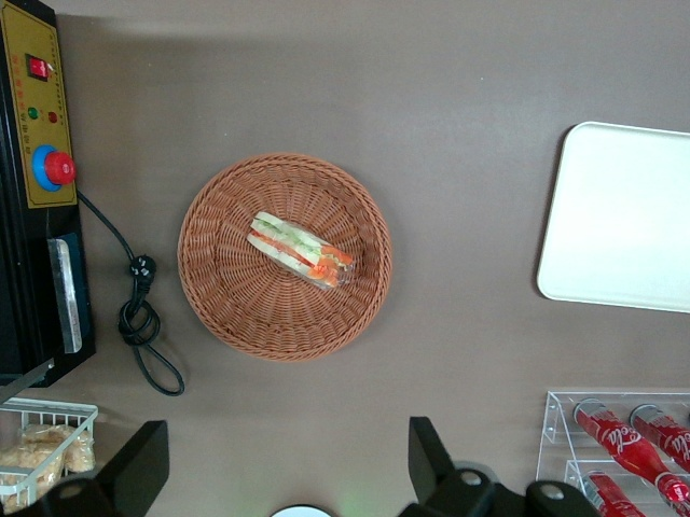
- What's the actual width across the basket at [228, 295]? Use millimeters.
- 296 millimeters.
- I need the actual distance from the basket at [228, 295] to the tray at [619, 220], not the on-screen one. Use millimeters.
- 602 millimeters.
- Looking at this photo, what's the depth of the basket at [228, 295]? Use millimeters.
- 614 millimeters.
